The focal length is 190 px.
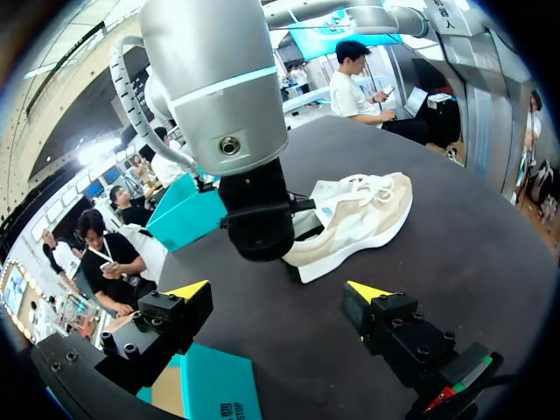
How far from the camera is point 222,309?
0.335m

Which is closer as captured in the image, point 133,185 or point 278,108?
point 278,108

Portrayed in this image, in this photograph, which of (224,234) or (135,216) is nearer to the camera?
(224,234)

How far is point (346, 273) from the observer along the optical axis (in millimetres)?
290

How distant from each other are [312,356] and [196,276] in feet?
1.191

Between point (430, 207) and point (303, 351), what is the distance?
0.359 meters

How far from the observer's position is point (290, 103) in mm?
2007

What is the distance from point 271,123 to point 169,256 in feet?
2.096

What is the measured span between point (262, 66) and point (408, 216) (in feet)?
1.174

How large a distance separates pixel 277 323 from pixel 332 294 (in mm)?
104

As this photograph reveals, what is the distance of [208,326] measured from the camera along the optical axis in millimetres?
312

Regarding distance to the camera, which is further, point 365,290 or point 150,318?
point 365,290

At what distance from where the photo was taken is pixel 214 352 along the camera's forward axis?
181 millimetres

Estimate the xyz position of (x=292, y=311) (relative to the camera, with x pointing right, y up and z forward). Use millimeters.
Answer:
(24, -162, 280)

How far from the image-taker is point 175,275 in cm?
48.6

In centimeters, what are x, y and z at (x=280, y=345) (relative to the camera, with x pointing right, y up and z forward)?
(0.4, -20.7, 24.0)

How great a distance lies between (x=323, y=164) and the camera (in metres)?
0.588

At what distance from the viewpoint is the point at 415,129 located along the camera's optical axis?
92.6 centimetres

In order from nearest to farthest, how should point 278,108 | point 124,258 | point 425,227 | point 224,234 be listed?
point 278,108 → point 425,227 → point 224,234 → point 124,258

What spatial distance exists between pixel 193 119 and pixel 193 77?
0.030 meters

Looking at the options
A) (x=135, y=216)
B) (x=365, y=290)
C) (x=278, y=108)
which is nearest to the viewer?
(x=365, y=290)

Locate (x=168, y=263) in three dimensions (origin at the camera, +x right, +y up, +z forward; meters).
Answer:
(-0.384, -0.173, 0.551)

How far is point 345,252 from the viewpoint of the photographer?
0.287 meters
